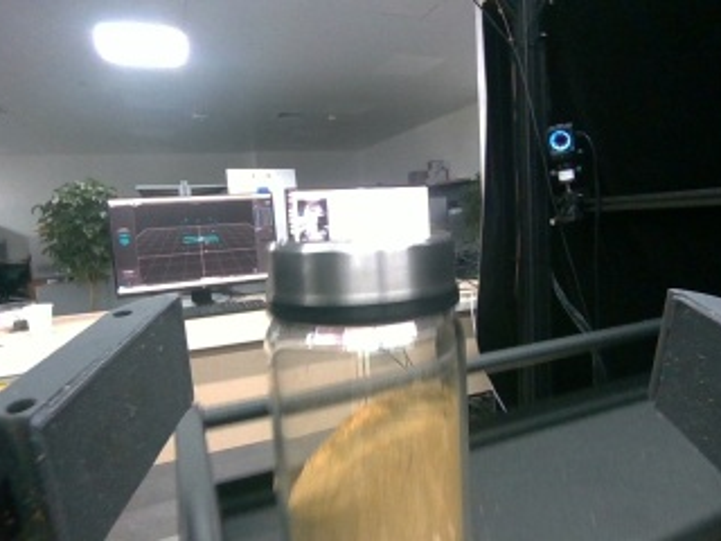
Input: is the jar @ 368,382 behind the spot at pixel 447,140 depth-wise
Write 1 for yes and 0 for no.
Output: 0
Input: Compare the depth of the spot at pixel 636,80 and the spot at pixel 361,91; which is closer to the camera? Answer in a sentence.
Output: Of the spot at pixel 636,80 and the spot at pixel 361,91, nearest the camera position is the spot at pixel 636,80.
Input: The spot at pixel 176,158: how much farther than the spot at pixel 149,48? Answer in a sentence.
Output: Measured from the camera, the spot at pixel 176,158 sits behind the spot at pixel 149,48 by 6.2 feet.
Input: What depth does the camera see the spot at pixel 463,190 at? Answer in a sentence.
Output: From the lens, the spot at pixel 463,190 is about 14.0 feet away.
Input: 9.7 feet: is the spot at pixel 321,165 farther than that from the camera? Write 1 for yes and 0 for no.
Output: 1
Input: What distance separates the jar @ 368,382 from the spot at pixel 636,80? Answer in a sentence.
Output: The vector from the jar @ 368,382 to the spot at pixel 636,80 has a length of 3.8 feet.
